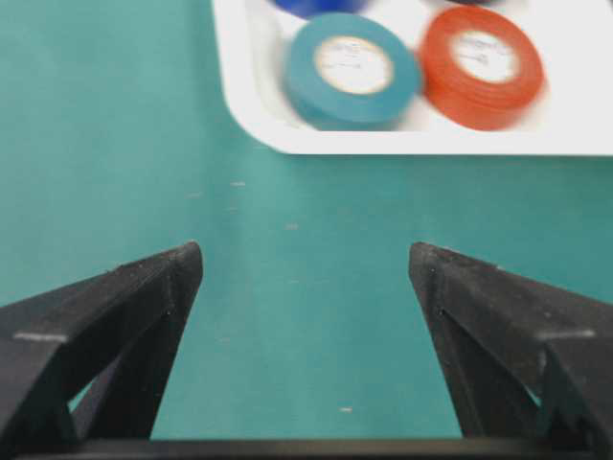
The distance between the lens and pixel (437, 172) is 33 centimeters.
Pixel (248, 205) has a depth from the camera of 30 centimeters.
From the lens, pixel (592, 270) is about 32 centimeters away.
In the real scene, pixel (592, 270) and pixel (248, 205) are separated by 18 centimeters, point to point.
The estimated distance from pixel (145, 127) to pixel (433, 386) is 18 centimeters.
Relative to the camera, pixel (433, 386) sits at a depth of 27 centimeters.
The distance from the camera to pixel (403, 356) is 28 centimeters.
From where the picture was taken, pixel (119, 79) is about 32 centimeters away.
